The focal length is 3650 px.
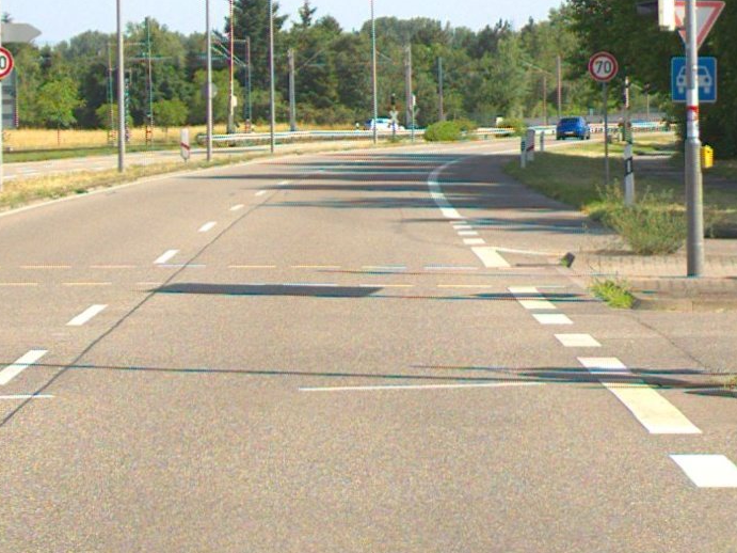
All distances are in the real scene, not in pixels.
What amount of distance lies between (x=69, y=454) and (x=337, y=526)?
331 cm

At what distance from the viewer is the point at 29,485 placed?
15.3 m

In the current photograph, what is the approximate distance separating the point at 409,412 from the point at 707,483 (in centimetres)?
350

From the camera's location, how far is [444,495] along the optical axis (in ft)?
49.5

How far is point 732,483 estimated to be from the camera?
15652mm

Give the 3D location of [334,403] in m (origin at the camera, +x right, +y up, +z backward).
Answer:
(-0.19, -0.68, -19.74)

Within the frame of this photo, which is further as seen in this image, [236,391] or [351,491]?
[236,391]

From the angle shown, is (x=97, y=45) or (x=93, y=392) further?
(x=97, y=45)

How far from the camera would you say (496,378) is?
21487 millimetres

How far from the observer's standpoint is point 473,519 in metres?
14.3

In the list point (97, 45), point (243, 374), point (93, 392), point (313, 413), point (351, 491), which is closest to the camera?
point (351, 491)

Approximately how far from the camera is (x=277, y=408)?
63.7 feet

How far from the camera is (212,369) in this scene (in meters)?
22.3

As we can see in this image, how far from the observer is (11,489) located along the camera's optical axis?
50.1ft

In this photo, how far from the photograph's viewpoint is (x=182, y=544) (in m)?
13.3

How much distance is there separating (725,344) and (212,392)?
5.28 metres

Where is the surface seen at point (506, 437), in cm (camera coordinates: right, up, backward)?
(67, -77, -1780)

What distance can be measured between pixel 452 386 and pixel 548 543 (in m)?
7.38

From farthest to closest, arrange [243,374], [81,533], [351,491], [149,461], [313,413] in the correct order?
1. [243,374]
2. [313,413]
3. [149,461]
4. [351,491]
5. [81,533]

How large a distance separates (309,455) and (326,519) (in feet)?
9.23

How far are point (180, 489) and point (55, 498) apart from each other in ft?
2.04

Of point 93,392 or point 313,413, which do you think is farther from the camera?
point 93,392

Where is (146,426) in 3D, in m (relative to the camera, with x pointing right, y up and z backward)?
(-1.11, -0.74, -18.27)
